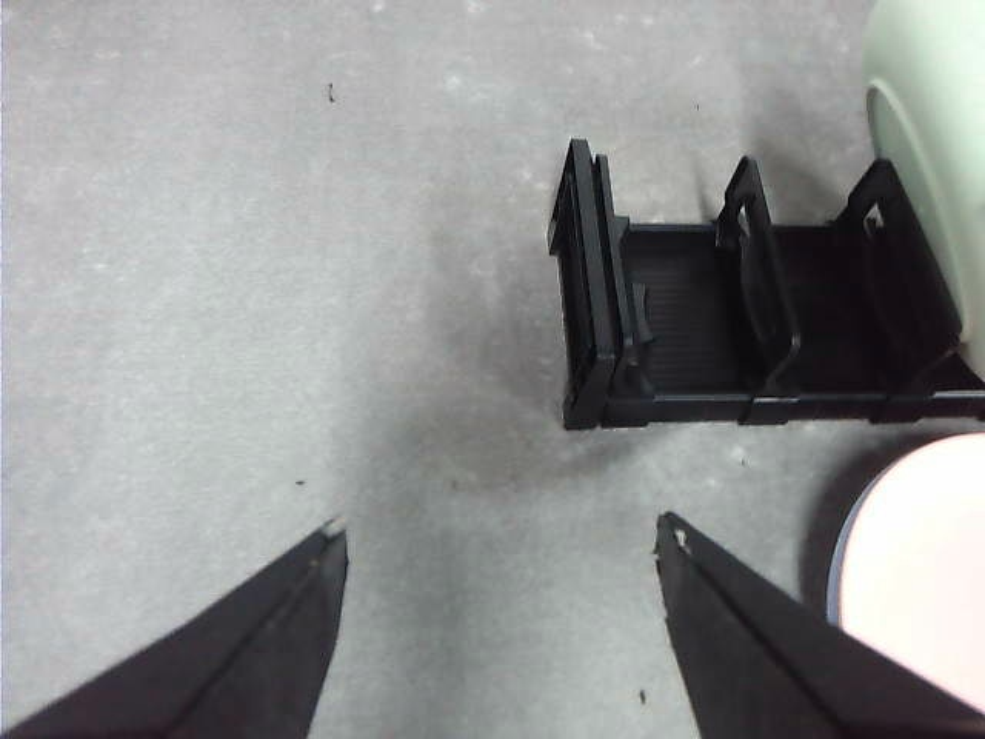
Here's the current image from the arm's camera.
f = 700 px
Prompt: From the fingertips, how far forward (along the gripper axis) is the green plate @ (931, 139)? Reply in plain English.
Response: 17.9 centimeters forward.

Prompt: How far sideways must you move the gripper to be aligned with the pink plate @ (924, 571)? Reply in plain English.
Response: It comes to 19.8 centimeters to the right.

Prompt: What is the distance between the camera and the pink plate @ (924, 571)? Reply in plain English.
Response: Roughly 33.2 centimeters from the viewpoint.

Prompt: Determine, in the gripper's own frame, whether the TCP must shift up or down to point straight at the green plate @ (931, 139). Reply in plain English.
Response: It's up.

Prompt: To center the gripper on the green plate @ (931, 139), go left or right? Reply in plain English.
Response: Right.

